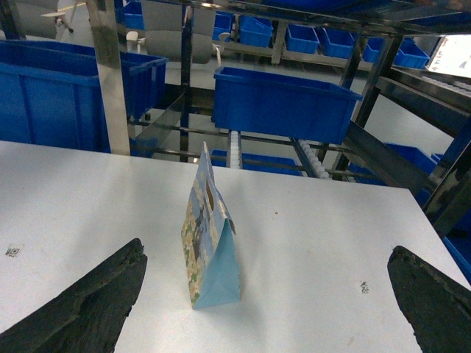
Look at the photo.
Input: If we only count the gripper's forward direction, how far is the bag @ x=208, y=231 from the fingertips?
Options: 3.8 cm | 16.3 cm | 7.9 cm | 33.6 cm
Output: 16.3 cm
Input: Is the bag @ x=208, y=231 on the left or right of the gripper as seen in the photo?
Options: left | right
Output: left
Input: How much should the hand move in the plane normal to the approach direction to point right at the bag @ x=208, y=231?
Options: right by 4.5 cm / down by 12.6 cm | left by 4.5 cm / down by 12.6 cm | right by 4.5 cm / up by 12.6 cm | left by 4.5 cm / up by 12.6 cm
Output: left by 4.5 cm / down by 12.6 cm
